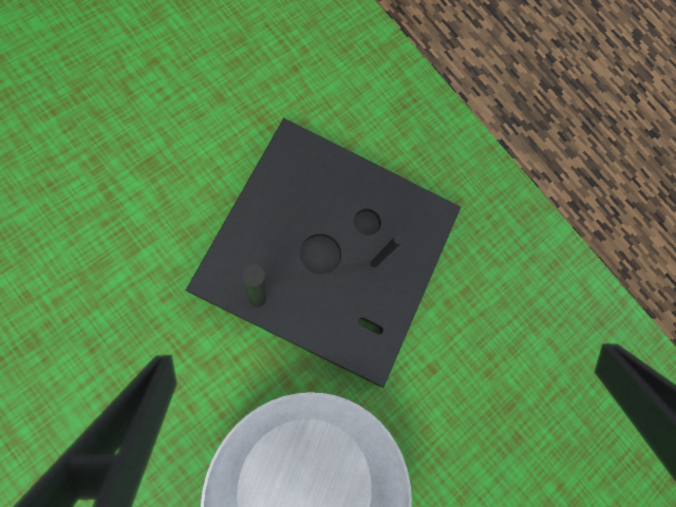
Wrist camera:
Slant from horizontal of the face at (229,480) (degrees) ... 48
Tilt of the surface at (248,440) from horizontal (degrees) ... 48
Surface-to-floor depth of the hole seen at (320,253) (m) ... 0.005
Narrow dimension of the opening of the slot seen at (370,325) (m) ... 0.005
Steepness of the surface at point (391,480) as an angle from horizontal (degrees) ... 58
